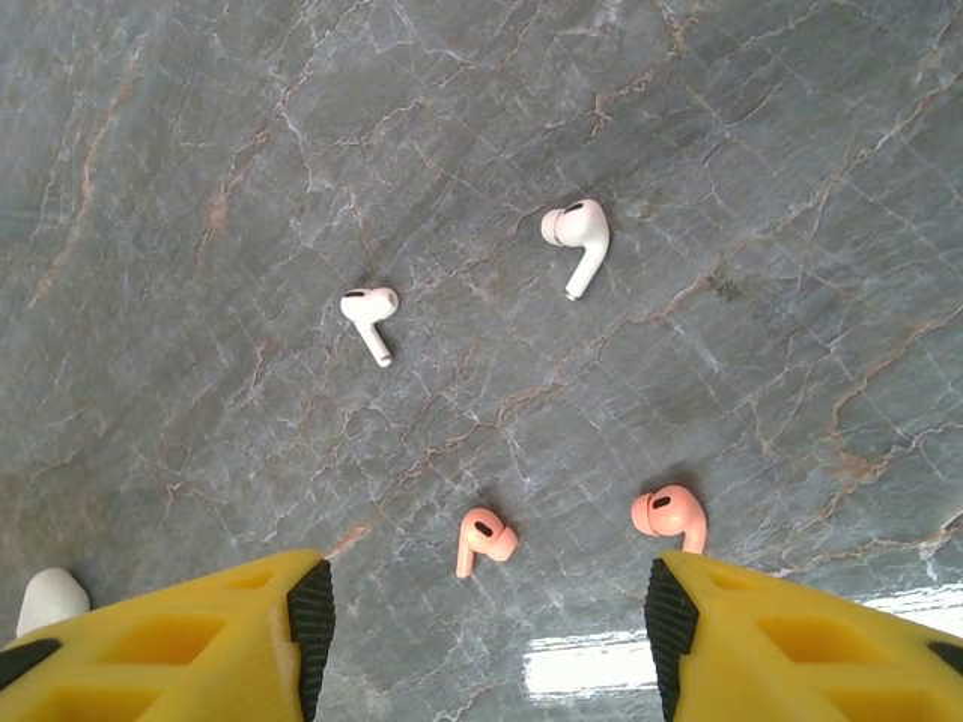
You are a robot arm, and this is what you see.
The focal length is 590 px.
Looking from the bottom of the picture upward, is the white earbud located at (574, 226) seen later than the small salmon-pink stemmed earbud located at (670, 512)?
yes
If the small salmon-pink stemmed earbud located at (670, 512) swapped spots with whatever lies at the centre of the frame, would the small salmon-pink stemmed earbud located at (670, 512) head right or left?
left
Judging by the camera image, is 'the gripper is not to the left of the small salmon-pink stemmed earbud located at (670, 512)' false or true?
false
